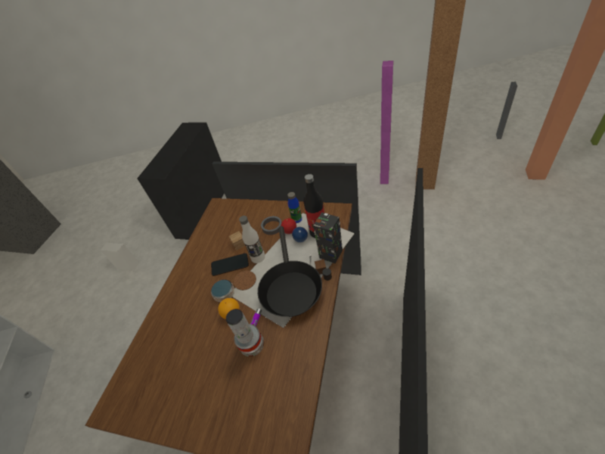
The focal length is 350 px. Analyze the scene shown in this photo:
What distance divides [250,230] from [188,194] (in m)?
1.316

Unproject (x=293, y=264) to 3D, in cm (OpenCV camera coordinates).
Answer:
(-3.7, 14.5, 134.8)

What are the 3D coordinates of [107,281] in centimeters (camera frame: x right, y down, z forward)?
(-139.0, 39.1, 248.0)

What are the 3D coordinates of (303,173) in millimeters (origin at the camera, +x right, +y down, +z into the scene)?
(5, -258, 1680)

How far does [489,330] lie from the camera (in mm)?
1842

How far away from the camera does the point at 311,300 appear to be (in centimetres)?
126.0

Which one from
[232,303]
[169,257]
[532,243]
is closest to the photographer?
[232,303]

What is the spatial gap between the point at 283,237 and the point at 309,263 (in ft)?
0.494

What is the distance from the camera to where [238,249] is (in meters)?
1.493

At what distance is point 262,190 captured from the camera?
71.82 inches

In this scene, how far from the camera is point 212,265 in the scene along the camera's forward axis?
4.727 feet

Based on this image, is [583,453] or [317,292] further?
[583,453]

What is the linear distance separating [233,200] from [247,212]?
12.5cm

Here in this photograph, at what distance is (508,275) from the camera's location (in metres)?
2.046

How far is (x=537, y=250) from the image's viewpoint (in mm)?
2132

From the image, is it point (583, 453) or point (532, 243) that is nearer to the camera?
point (583, 453)

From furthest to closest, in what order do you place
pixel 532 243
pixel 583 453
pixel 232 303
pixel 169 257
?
pixel 169 257 > pixel 532 243 > pixel 583 453 > pixel 232 303

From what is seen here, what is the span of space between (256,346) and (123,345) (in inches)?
54.92

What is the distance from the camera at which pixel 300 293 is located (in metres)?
1.286

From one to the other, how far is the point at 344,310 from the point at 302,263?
2.728 feet

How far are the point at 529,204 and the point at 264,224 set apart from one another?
6.311 ft

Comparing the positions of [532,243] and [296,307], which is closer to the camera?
[296,307]

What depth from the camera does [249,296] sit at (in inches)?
51.81
